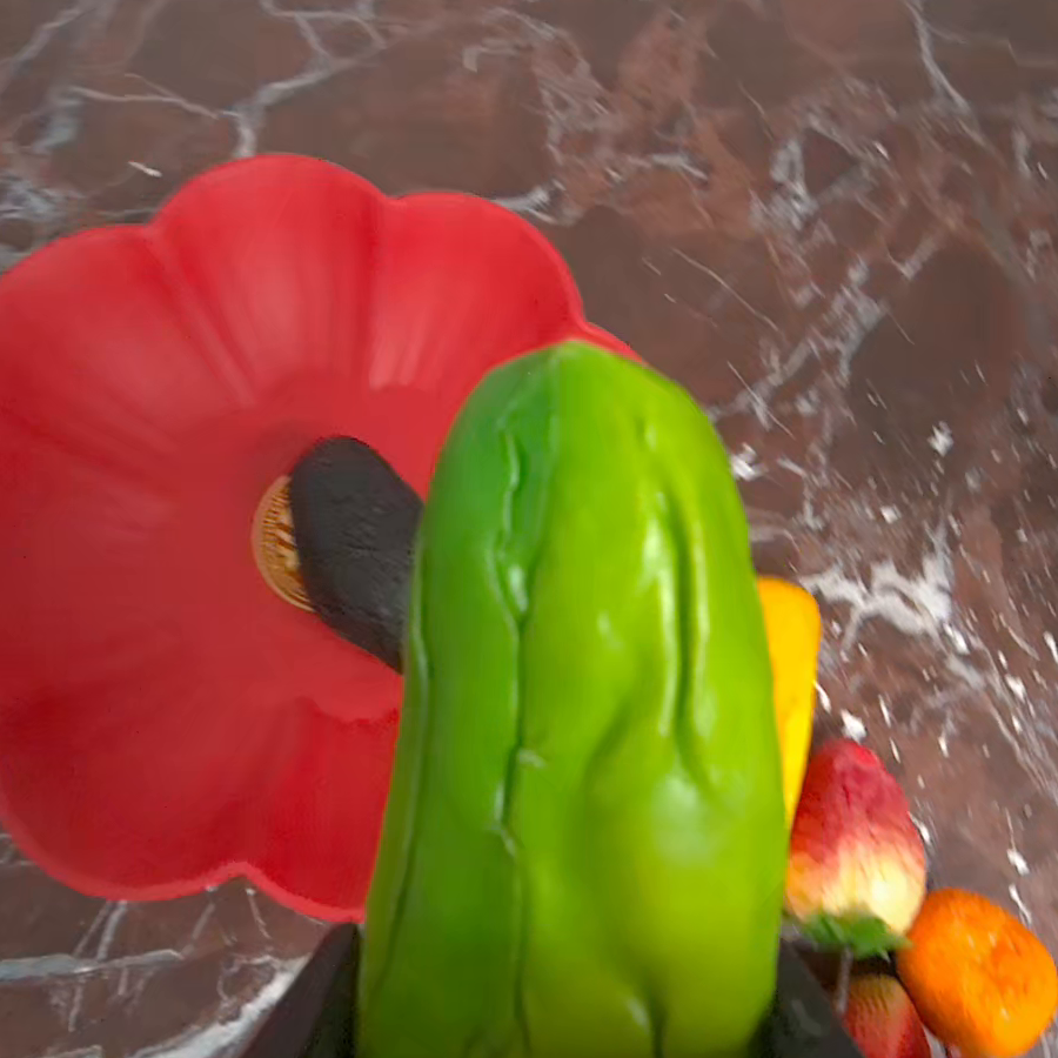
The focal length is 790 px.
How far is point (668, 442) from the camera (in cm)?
7.9
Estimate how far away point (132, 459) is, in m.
0.296
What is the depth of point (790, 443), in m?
0.367
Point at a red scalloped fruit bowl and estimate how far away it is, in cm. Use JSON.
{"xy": [302, 310], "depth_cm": 32.2}
